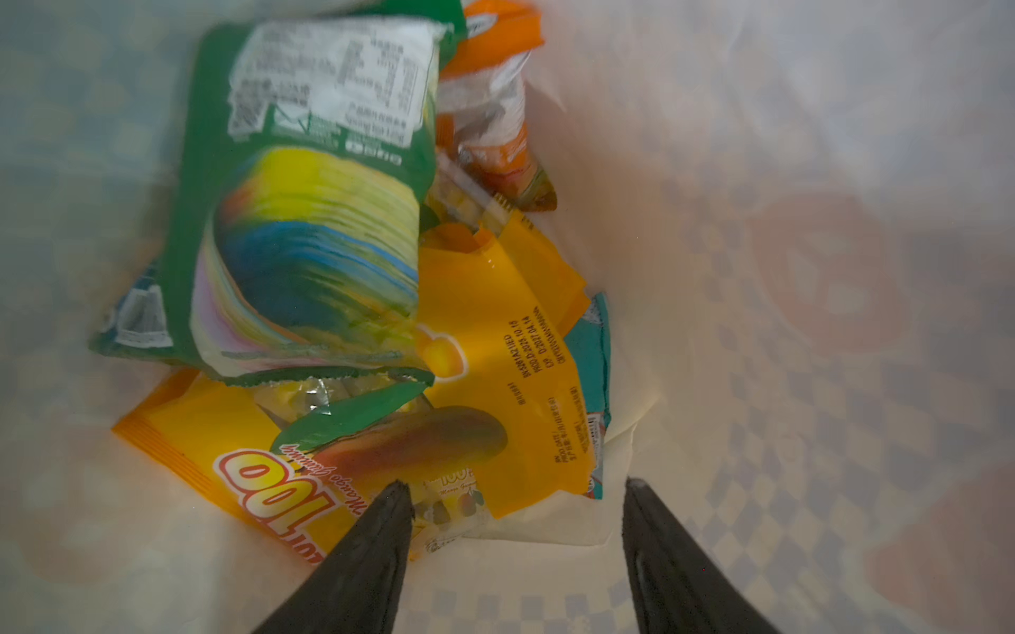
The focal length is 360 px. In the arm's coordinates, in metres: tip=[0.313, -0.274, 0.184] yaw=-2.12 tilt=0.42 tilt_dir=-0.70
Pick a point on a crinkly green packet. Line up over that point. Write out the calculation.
Crinkly green packet: at (307, 219)
Spot straight below the gripper: (502, 408)
Error right in the picture ≈ -0.057 m
Error up in the picture ≈ 0.073 m
Picture right, in the arm's axes = (cos(yaw), sin(yaw)) = (cos(-2.12), sin(-2.12)) = (-0.522, -0.853)
Picture up, in the arm's axes = (-sin(yaw), cos(yaw)) = (0.853, -0.522)
Move = error right * picture right + error up * picture up = -0.057 * (-0.522, -0.853) + 0.073 * (0.853, -0.522) = (0.092, 0.011) m
Goal = tip + move = (0.313, -0.274) + (0.092, 0.011) = (0.405, -0.263) m
Distance to move = sqrt(0.092^2 + 0.011^2) = 0.093 m
Lined up already (within 0.02 m)? 0.093 >= 0.02, so no
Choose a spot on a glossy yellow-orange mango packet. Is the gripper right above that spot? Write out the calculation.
Glossy yellow-orange mango packet: at (494, 351)
Spot straight below the gripper: (502, 408)
Error right in the picture ≈ -0.003 m
Error up in the picture ≈ 0.028 m
Picture right, in the arm's axes = (cos(yaw), sin(yaw)) = (cos(-2.12), sin(-2.12)) = (-0.522, -0.853)
Picture up, in the arm's axes = (-sin(yaw), cos(yaw)) = (0.853, -0.522)
Move = error right * picture right + error up * picture up = -0.003 * (-0.522, -0.853) + 0.028 * (0.853, -0.522) = (0.025, -0.012) m
Goal = tip + move = (0.313, -0.274) + (0.025, -0.012) = (0.338, -0.286) m
Distance to move = sqrt(0.025^2 + (-0.012)^2) = 0.028 m
Lined up (within 0.02 m)? 0.028 >= 0.02, so no
